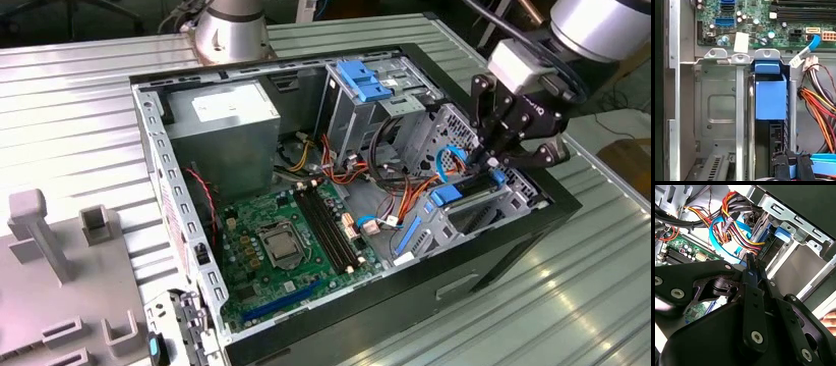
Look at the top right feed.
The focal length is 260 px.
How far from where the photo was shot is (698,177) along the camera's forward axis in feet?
0.884

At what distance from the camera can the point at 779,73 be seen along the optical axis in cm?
17.6

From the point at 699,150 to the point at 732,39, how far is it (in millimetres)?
144

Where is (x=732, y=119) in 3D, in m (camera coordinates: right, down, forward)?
(-0.015, 0.036, 0.336)

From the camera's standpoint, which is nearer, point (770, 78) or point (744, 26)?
point (770, 78)

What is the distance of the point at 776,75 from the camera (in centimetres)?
17.7

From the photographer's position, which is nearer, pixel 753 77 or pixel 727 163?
pixel 753 77

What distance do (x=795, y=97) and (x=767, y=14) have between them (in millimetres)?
154

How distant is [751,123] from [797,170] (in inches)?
2.01

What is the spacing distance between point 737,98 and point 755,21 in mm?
150

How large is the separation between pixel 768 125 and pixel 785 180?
65 millimetres

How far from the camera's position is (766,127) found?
0.598ft

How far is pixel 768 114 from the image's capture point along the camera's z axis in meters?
0.177

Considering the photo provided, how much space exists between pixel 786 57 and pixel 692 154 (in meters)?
0.159

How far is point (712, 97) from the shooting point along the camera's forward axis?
0.333 m

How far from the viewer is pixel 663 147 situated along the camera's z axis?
16.5cm

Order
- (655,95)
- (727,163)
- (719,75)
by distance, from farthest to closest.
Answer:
(719,75), (727,163), (655,95)

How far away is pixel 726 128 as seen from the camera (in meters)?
0.337

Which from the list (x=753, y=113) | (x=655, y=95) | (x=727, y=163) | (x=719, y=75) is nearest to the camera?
(x=655, y=95)

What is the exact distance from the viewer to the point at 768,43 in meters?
0.309

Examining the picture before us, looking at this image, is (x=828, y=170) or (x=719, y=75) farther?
(x=719, y=75)

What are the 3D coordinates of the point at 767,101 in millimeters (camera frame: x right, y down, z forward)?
(15, 7, 176)

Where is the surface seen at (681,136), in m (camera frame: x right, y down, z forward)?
(-0.062, 0.045, 0.265)
